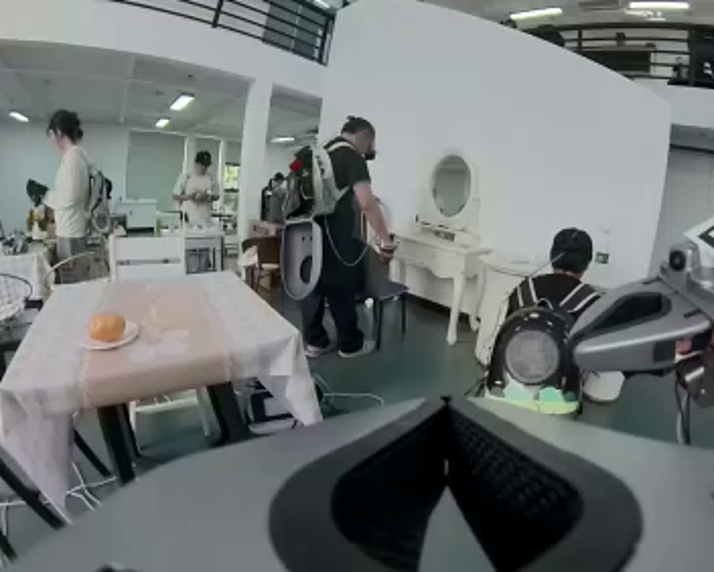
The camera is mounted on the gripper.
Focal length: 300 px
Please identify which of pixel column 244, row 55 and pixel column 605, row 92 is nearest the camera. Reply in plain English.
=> pixel column 605, row 92
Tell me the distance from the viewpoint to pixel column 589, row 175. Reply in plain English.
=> Approximately 1.72 m.
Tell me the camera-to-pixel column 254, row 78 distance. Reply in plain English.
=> That's 3.35 m.
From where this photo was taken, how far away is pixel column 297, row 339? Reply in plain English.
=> It's about 0.84 m away.
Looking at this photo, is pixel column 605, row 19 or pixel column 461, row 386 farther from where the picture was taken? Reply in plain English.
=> Probably pixel column 605, row 19.
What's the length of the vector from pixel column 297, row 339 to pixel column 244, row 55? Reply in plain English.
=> That's roughly 3.90 m.
